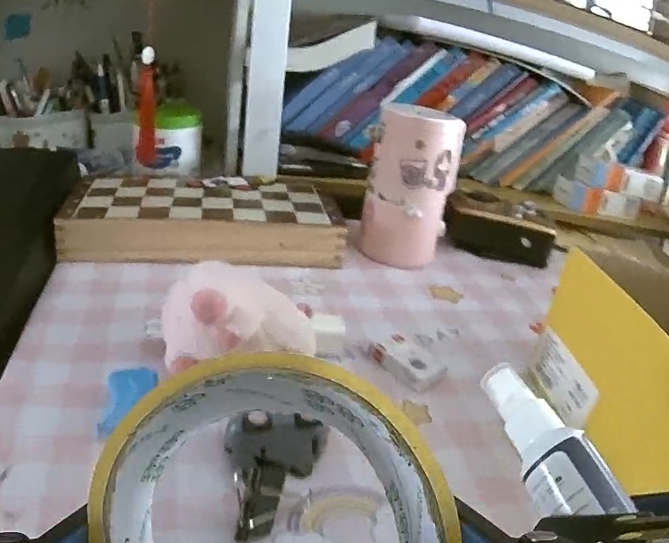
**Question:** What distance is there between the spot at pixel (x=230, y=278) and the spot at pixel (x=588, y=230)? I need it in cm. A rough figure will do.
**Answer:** 64 cm

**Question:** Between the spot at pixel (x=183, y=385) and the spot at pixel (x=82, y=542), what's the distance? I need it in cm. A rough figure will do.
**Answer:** 4 cm

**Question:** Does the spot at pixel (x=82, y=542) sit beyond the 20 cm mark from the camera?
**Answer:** no

